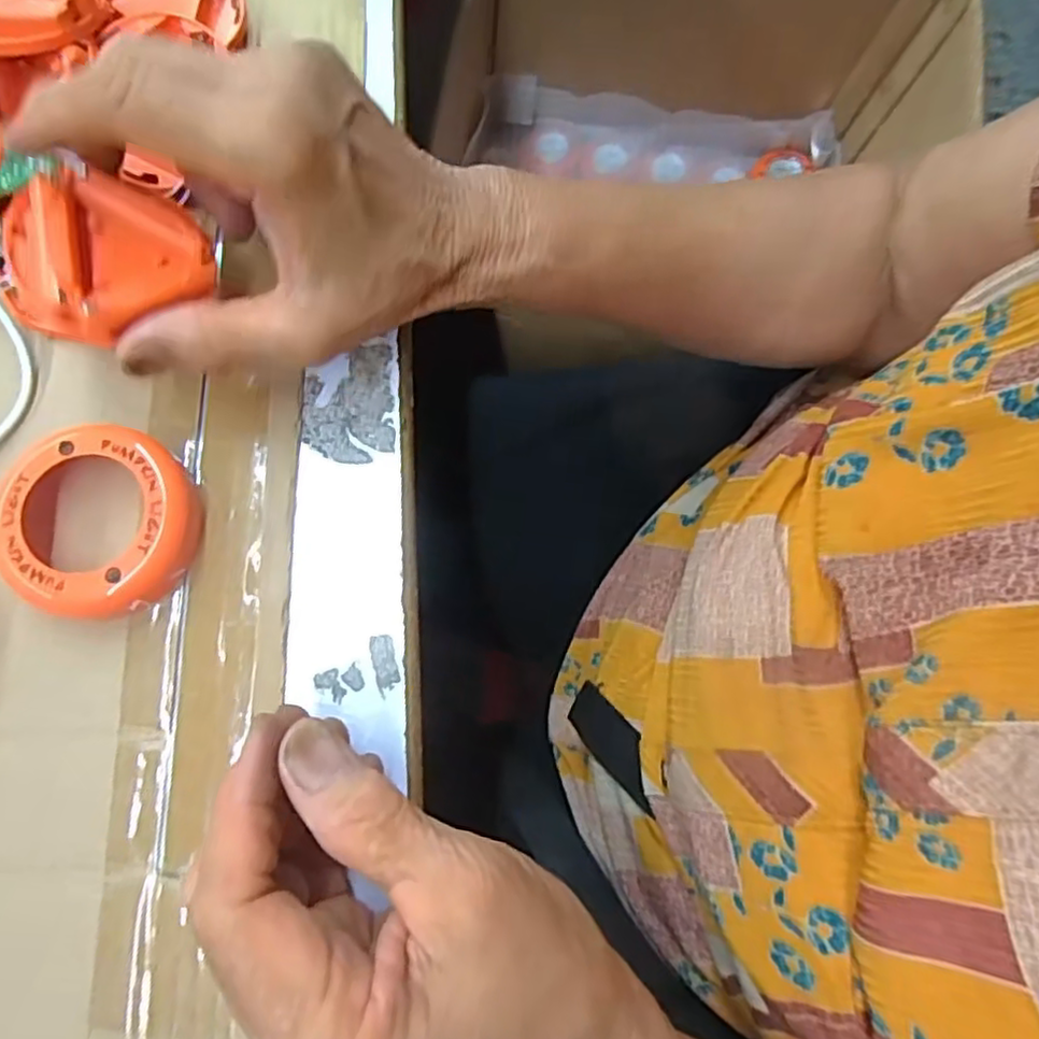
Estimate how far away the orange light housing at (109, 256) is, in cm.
24.3
